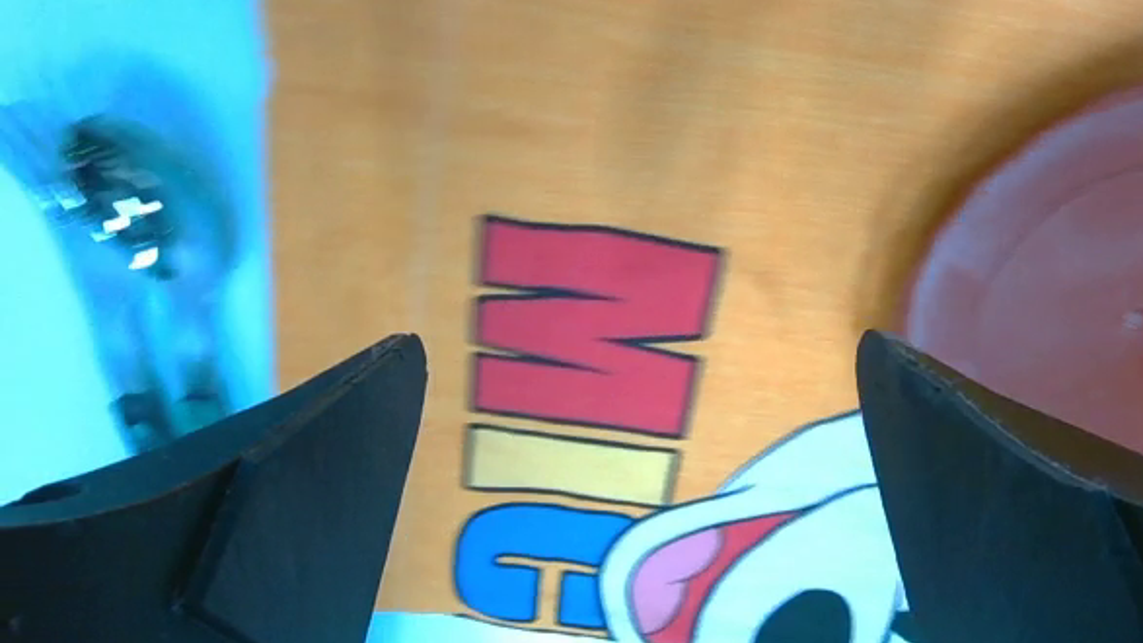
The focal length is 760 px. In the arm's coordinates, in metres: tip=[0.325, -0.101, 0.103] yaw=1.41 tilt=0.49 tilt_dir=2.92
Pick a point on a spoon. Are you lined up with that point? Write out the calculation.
Spoon: pixel (127, 205)
Going straight down, the gripper lands at: (633, 213)
Offset right in the image ~ -0.138 m
Offset up in the image ~ 0.011 m
Image right, in the arm's axes = (cos(yaw), sin(yaw)) = (cos(1.41), sin(1.41)) = (0.160, 0.987)
Image up, in the arm's axes = (-sin(yaw), cos(yaw)) = (-0.987, 0.160)
Move = offset right * image right + offset up * image up = -0.138 * (0.160, 0.987) + 0.011 * (-0.987, 0.160) = (-0.033, -0.134) m
New position = tip + move = (0.325, -0.101) + (-0.033, -0.134) = (0.292, -0.235) m
Distance to move = sqrt((-0.033)**2 + (-0.134)**2) = 0.138 m
Lined up (within 0.02 m)? 0.138 >= 0.02, so no
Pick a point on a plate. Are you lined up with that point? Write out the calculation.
Plate: pixel (1110, 312)
Going straight down, the gripper lands at: (633, 213)
Offset right in the image ~ 0.151 m
Offset up in the image ~ -0.035 m
Image right, in the arm's axes = (cos(yaw), sin(yaw)) = (cos(1.41), sin(1.41)) = (0.160, 0.987)
Image up, in the arm's axes = (-sin(yaw), cos(yaw)) = (-0.987, 0.160)
Move = offset right * image right + offset up * image up = 0.151 * (0.160, 0.987) + (-0.035) * (-0.987, 0.160) = (0.059, 0.143) m
New position = tip + move = (0.325, -0.101) + (0.059, 0.143) = (0.384, 0.042) m
Distance to move = sqrt(0.059**2 + 0.143**2) = 0.155 m
Lined up (within 0.02 m)? 0.155 >= 0.02, so no
